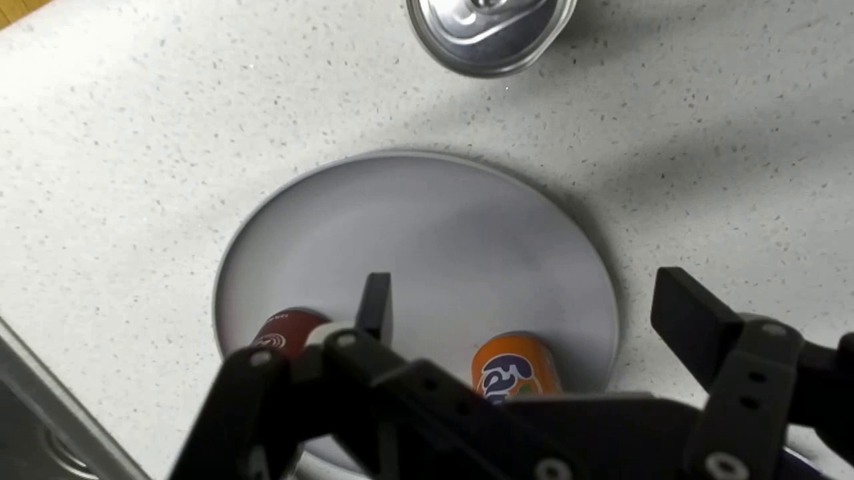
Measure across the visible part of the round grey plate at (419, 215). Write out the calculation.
Actual span ≈ 23.5 cm
Edges: (232, 242), (612, 287)
Apparent span = √((612 - 232)² + (287 - 242)²) = 383 px
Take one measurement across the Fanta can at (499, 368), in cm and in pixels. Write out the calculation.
Actual span ≈ 5.3 cm
Edges: (471, 373), (552, 359)
Apparent span = √((552 - 471)² + (373 - 359)²) = 82 px
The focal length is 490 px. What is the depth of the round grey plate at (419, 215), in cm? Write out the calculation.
Depth = focal length × actual span / apparent span = 490 × 23.5 / 383 = 30.1 cm
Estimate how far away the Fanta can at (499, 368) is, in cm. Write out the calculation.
Depth = focal length × actual span / apparent span = 490 × 5.3 / 82 = 31.7 cm
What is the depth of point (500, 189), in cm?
27.9
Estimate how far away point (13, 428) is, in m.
0.575
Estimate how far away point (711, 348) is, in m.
0.125
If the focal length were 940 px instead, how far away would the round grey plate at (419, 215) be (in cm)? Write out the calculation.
Depth = focal length × actual span / apparent span = 940 × 23.5 / 383 = 57.7 cm
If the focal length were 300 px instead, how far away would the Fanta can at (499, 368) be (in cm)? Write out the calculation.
Depth = focal length × actual span / apparent span = 300 × 5.3 / 82 = 19.4 cm
